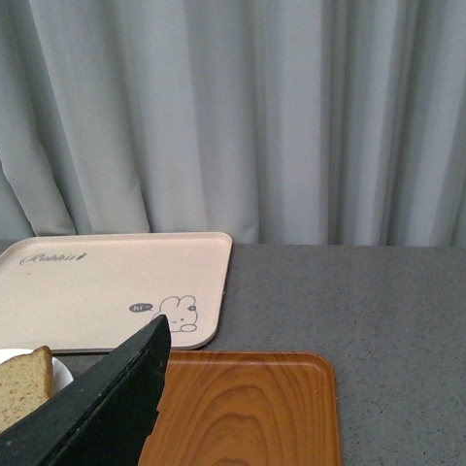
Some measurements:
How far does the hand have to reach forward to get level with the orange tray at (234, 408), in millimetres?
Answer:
180
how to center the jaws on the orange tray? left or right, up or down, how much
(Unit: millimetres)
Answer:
65 to the left, 281 down
